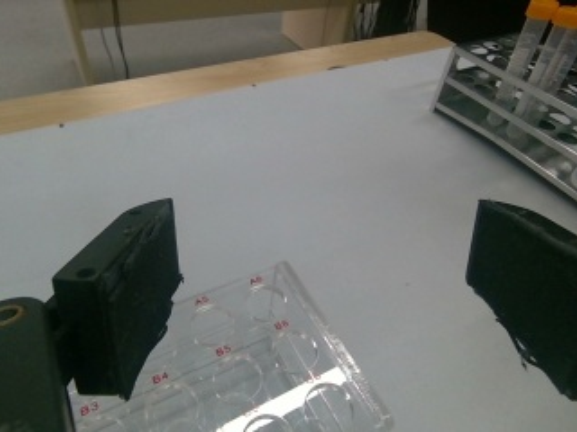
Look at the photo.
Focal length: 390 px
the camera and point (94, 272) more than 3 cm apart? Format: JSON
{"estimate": true}
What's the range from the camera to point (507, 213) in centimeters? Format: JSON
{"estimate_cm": 8.6}
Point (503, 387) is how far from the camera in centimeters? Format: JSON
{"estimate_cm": 22.3}
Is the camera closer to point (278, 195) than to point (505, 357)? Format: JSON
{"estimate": false}
